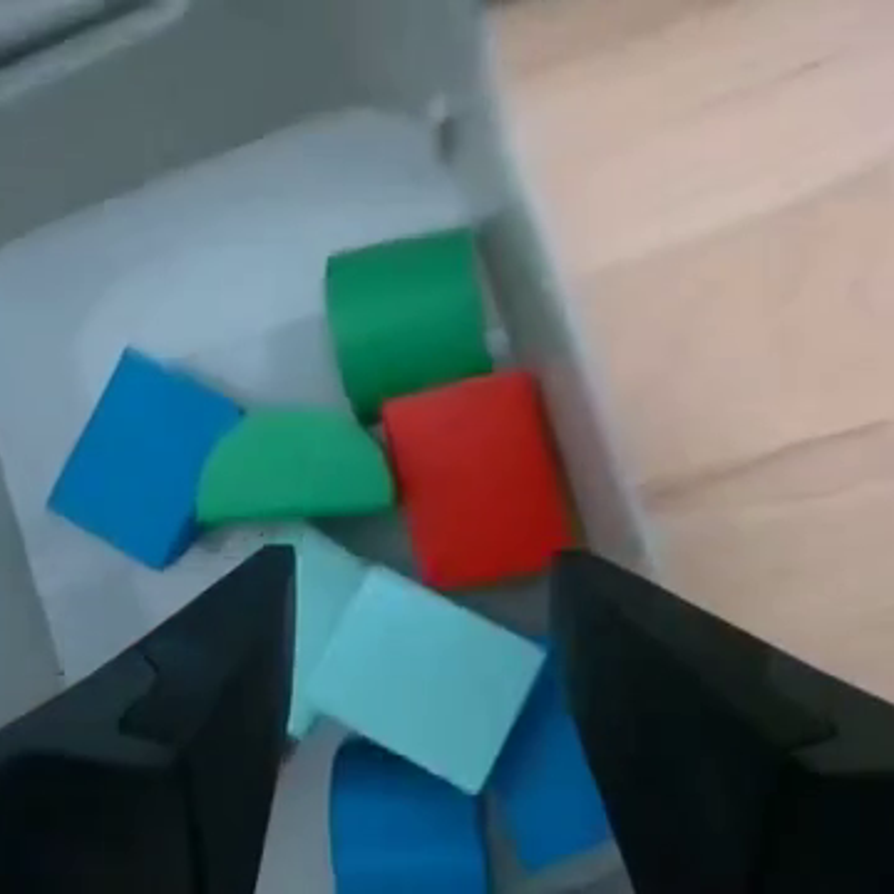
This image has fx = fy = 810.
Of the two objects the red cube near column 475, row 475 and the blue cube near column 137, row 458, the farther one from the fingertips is the blue cube.
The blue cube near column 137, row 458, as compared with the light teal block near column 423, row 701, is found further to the left in the image.
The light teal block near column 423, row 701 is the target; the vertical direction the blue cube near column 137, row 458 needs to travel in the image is down.
